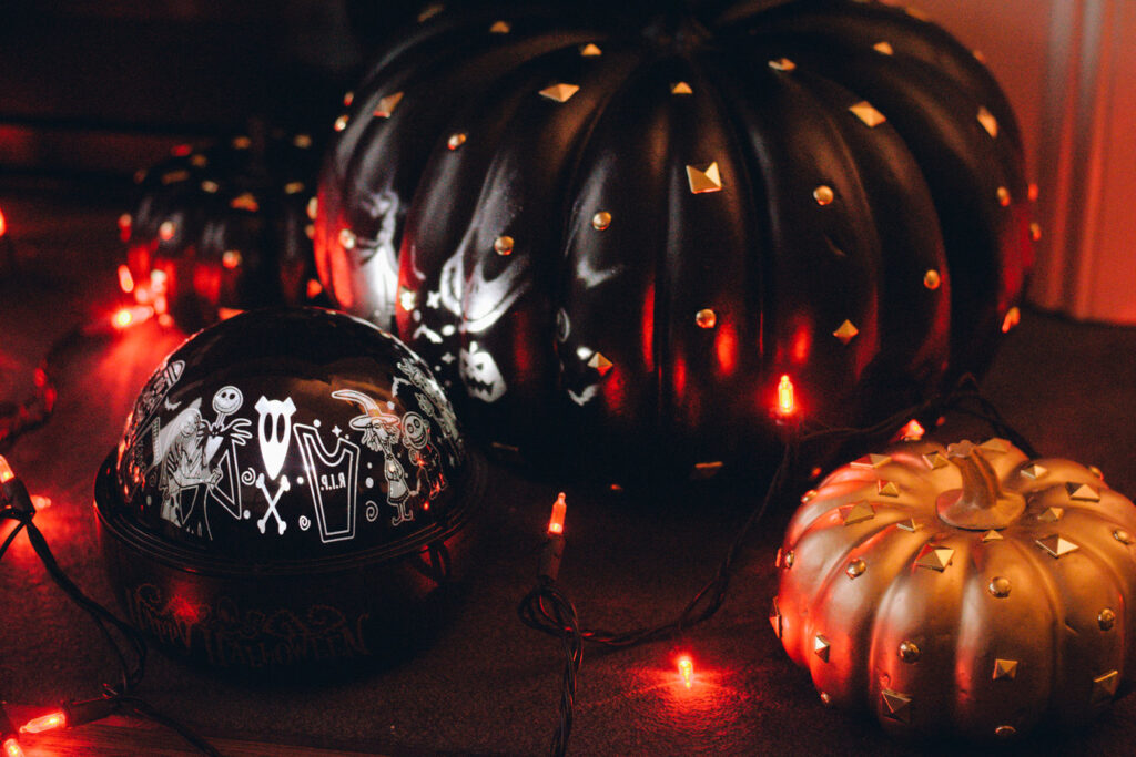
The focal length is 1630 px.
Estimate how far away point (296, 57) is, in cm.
107.5
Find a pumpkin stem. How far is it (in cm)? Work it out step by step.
Pixel: (977, 493)
Endpoints: (951, 446), (996, 528)
Span in the image = sqrt((996 - 951)^2 + (528 - 446)^2) = 94 px
Real span: about 3.2 cm
Distance = focal length * real span / span in the image = 1630 * 3.2 / 94 = 55.5 cm
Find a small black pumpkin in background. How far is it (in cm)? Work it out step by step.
Pixel: (224, 228)
Endpoints: (135, 296), (317, 157)
Span in the image = sqrt((317 - 135)^2 + (296 - 157)^2) = 229 px
Real span: about 11.9 cm
Distance = focal length * real span / span in the image = 1630 * 11.9 / 229 = 84.7 cm
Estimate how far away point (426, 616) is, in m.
0.578
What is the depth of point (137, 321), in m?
0.906
